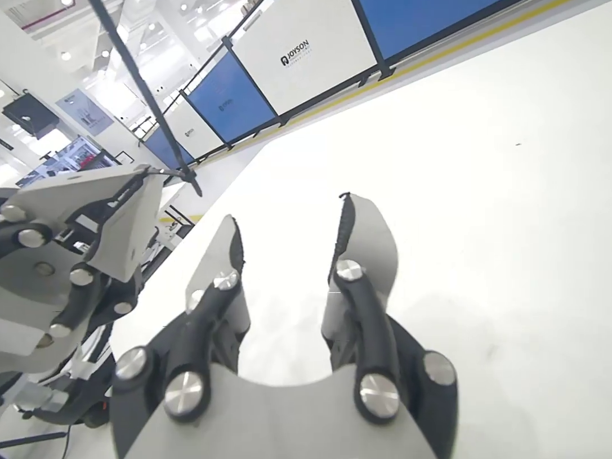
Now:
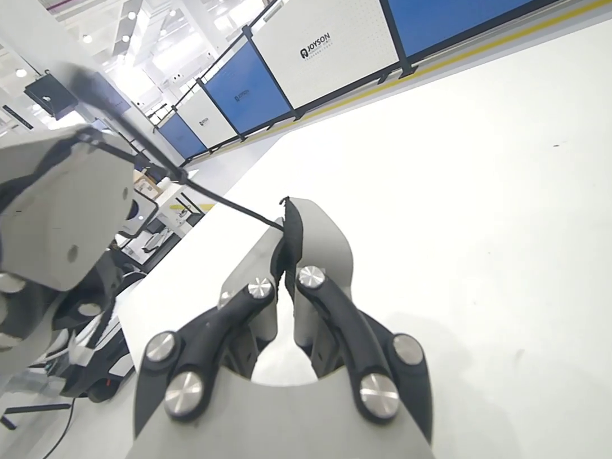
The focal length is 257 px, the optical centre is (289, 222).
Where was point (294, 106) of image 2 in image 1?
[278, 112]
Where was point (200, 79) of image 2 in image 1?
[183, 90]
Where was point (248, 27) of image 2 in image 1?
[228, 37]
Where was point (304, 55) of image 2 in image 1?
[285, 62]
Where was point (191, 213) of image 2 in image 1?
[181, 225]
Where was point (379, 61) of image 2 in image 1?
[358, 64]
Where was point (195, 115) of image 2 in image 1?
[180, 126]
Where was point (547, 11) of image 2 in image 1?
[513, 10]
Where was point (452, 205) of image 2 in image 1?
[426, 206]
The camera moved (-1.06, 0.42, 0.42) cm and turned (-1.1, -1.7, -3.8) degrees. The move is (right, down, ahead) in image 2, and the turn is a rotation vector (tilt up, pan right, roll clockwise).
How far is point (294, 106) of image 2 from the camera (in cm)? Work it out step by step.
Match in image 1: (278, 112)
Lens distortion: small
Without the rotation = (278, 112) rotated by (1.1, 1.7, 3.8) degrees = (293, 106)
Shift in x = 293 − 294 = -1 px, too small to triangulate
Estimated depth ≈ 294.6 cm
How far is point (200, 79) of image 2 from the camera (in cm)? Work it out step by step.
Match in image 1: (183, 90)
Lens distortion: small
Without the rotation = (183, 90) rotated by (1.1, 1.7, 3.8) degrees = (200, 79)
Shift in x = 200 − 200 = 0 px, too small to triangulate
Estimated depth ≈ 342.4 cm
